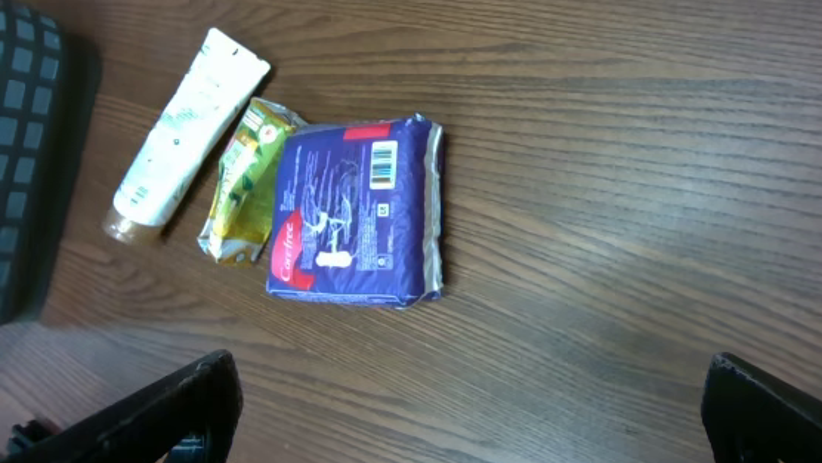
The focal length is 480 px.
**Suppose the tube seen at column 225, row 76 gets nudged to the right in the picture; would it end up more centred?**
yes

**Which has fewer pixel columns between it and the image's right edge: the blue-purple packet seen at column 357, row 213 or the tube?**
the blue-purple packet

**If you cropped rows off the bottom of the photo one at a time, which of the barcode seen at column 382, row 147 or the tube would disappear first?**
the barcode

**If a loop walks image rows from top to bottom, which of the barcode or the tube does it hit last?**
the barcode

